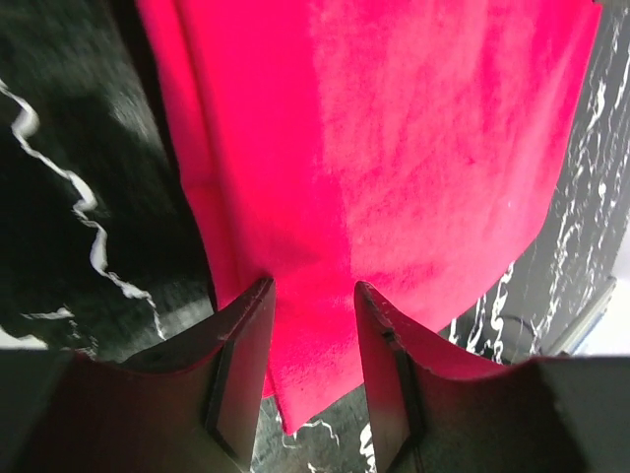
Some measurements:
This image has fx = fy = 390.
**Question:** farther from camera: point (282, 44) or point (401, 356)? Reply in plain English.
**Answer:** Point (282, 44) is the more distant one.

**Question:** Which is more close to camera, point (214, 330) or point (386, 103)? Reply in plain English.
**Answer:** Point (214, 330) is closer to the camera.

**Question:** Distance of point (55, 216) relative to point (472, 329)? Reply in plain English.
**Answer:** Roughly 315 millimeters in a straight line.

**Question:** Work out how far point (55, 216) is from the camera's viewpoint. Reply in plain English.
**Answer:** About 106 millimeters.

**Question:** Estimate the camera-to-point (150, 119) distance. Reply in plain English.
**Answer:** It's about 113 millimeters away.

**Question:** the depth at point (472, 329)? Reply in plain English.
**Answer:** 328 millimeters.

